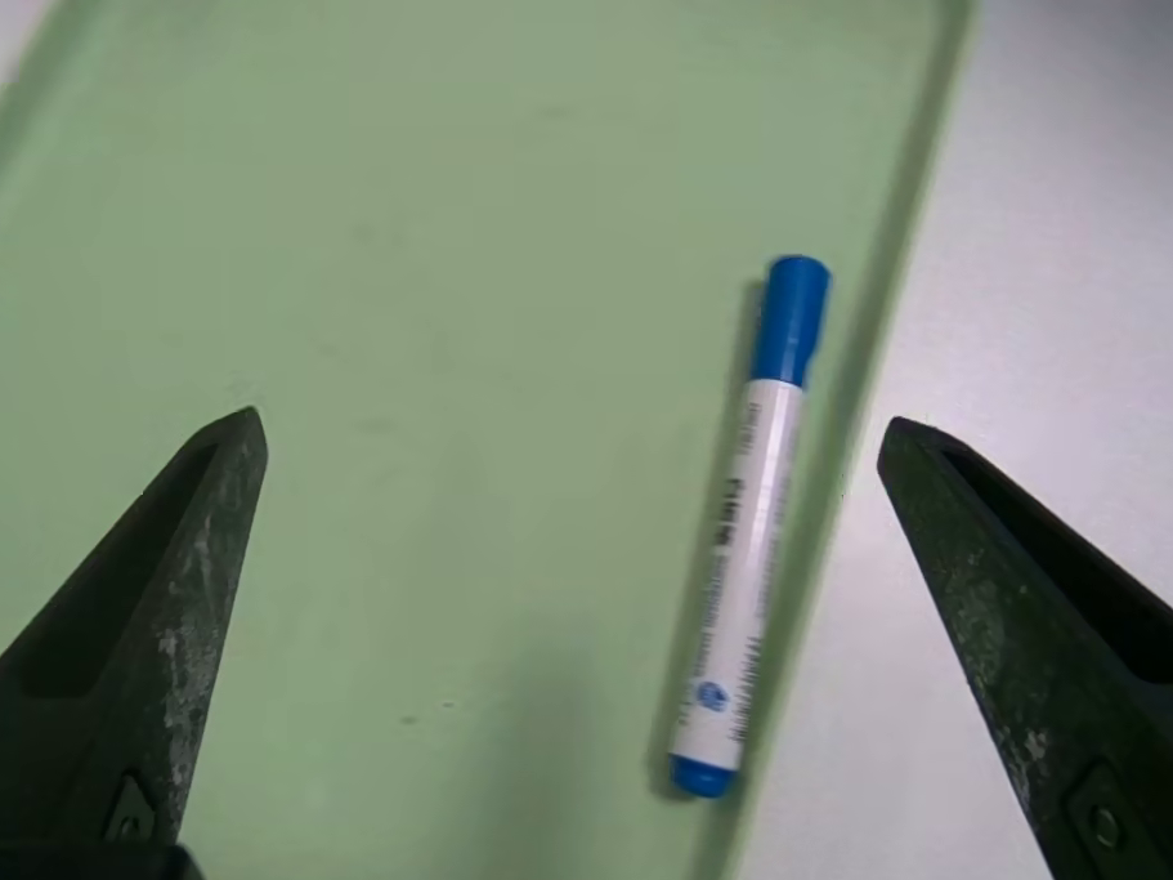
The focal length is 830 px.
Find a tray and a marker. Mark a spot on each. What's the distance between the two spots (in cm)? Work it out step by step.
Tray: at (75, 258), depth: about 24.8 cm
Marker: at (751, 522), depth: about 21.5 cm
Offset in the image plane: about 20.8 cm
Depth offset = 24.8 - 21.5 = 3.3 cm
Straight-line distance = sqrt(offset in the image plane^2 + depth offset^2) = sqrt(20.8^2 + 3.3^2) = 21.1 cm
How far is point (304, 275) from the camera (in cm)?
24.6
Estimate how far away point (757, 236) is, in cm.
24.7
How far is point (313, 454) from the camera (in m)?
0.233
